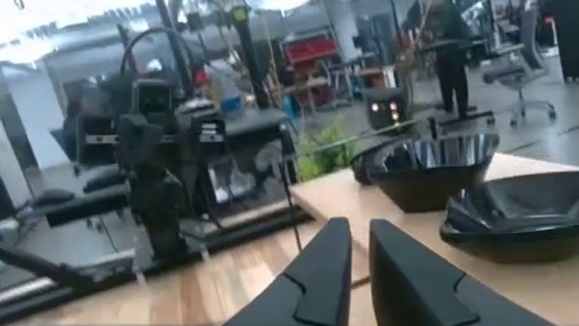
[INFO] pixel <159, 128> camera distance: 579mm
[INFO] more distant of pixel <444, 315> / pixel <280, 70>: Pixel <280, 70>
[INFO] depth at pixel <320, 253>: 84mm
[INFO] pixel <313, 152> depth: 774mm
